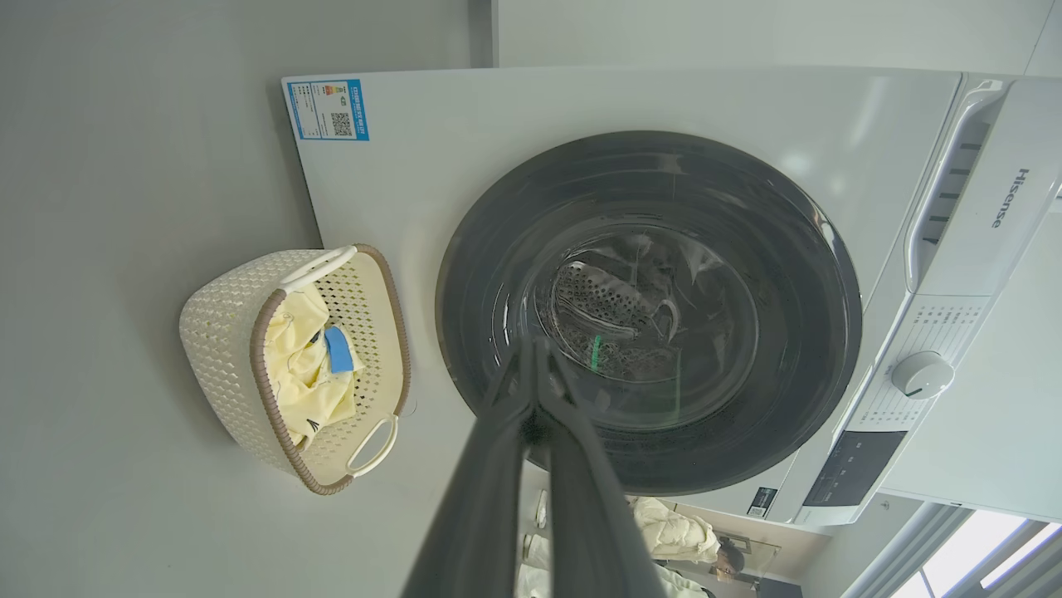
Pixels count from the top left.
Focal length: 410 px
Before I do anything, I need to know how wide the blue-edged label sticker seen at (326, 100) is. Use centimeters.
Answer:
Approx. 6.4cm.
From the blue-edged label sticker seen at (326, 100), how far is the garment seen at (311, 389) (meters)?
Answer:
Approx. 0.356m.
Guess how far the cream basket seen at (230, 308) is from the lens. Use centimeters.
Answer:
Approx. 38.6cm.
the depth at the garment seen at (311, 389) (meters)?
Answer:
Approx. 0.529m.
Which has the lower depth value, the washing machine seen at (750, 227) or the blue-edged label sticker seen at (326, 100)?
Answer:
The washing machine.
